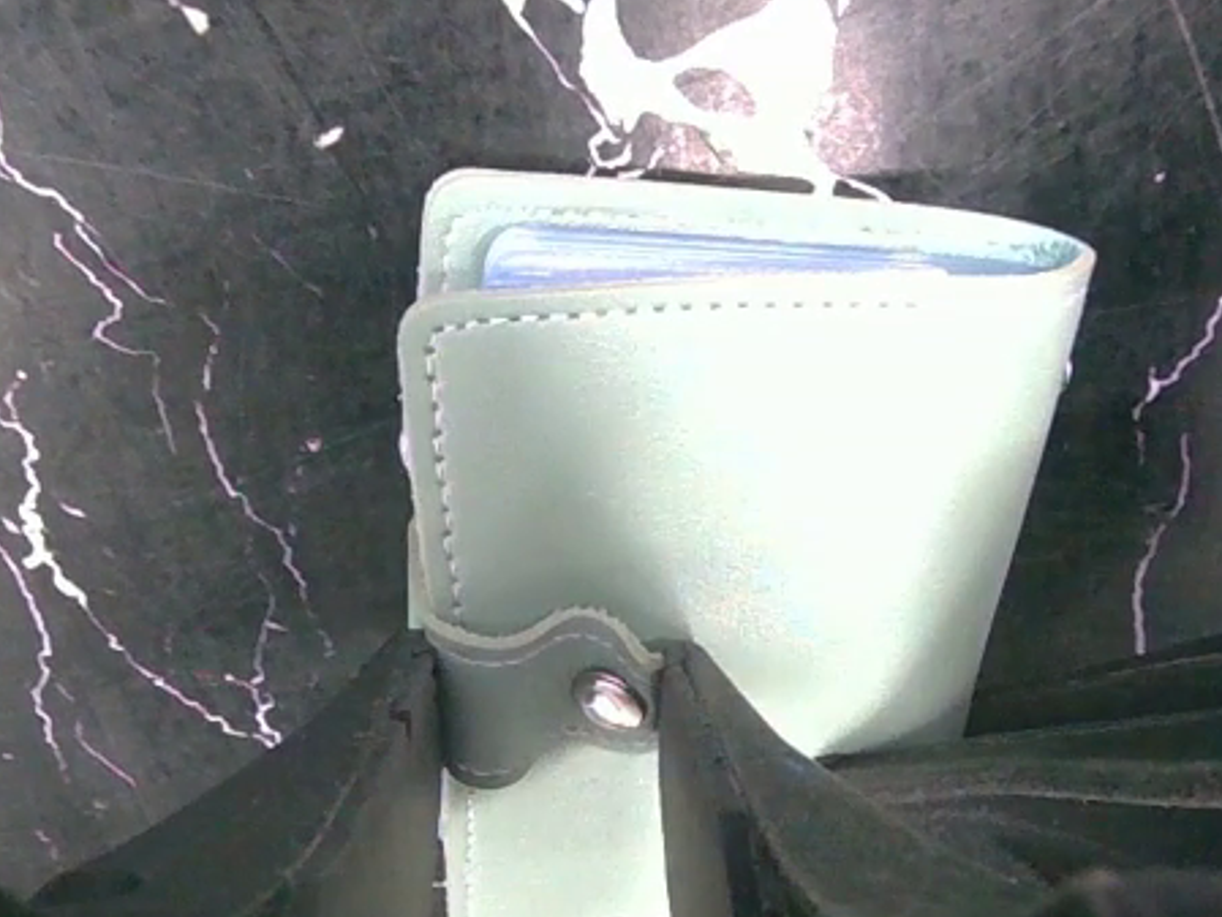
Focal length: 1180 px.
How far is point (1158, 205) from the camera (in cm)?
14.0
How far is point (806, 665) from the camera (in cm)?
15.5
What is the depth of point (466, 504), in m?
0.136
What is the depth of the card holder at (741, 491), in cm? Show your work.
Real size ≈ 7.7 cm
Edges: (408, 556), (1001, 594)
Size in pixels = sqrt((1001 - 408)^2 + (594 - 556)^2) = 594 px
Distance = focal length * real size / size in pixels = 1180 * 7.7 / 594 = 15.3 cm
